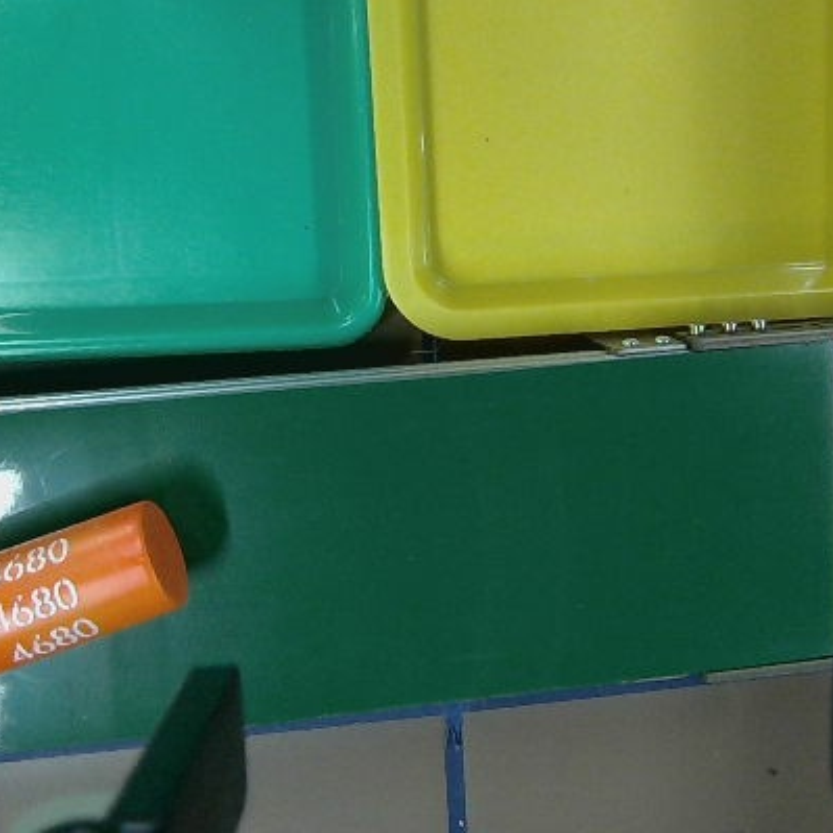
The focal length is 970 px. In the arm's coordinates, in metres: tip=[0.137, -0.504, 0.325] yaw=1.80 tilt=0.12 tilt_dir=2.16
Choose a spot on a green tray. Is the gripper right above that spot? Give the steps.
Green tray: pixel (82, 101)
Going straight down, the gripper lands at: (424, 427)
Offset right in the picture ≈ -0.149 m
Offset up in the picture ≈ 0.148 m
Picture right, in the arm's axes = (cos(yaw), sin(yaw)) = (cos(1.80), sin(1.80)) = (-0.227, 0.974)
Picture up, in the arm's axes = (-sin(yaw), cos(yaw)) = (-0.974, -0.227)
Move = offset right · picture right + offset up · picture up = -0.149 · (-0.227, 0.974) + 0.148 · (-0.974, -0.227) = (-0.110, -0.179) m
Goal = tip + move = (0.137, -0.504) + (-0.110, -0.179) = (0.027, -0.683) m
Length of the move = √((-0.110)² + (-0.179)²) = 0.210 m
Lined up (within 0.02 m)? 0.210 ≥ 0.02, so no
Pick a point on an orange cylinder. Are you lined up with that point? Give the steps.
Orange cylinder: pixel (49, 593)
Going straight down, the gripper lands at: (424, 427)
Offset right in the picture ≈ -0.152 m
Offset up in the picture ≈ -0.058 m
Picture right, in the arm's axes = (cos(yaw), sin(yaw)) = (cos(1.80), sin(1.80)) = (-0.227, 0.974)
Picture up, in the arm's axes = (-sin(yaw), cos(yaw)) = (-0.974, -0.227)
Move = offset right · picture right + offset up · picture up = -0.152 · (-0.227, 0.974) + (-0.058) · (-0.974, -0.227) = (0.091, -0.135) m
Goal = tip + move = (0.137, -0.504) + (0.091, -0.135) = (0.228, -0.639) m
Length of the move = √(0.091² + (-0.135)²) = 0.163 m
Lined up (within 0.02 m)? 0.163 ≥ 0.02, so no
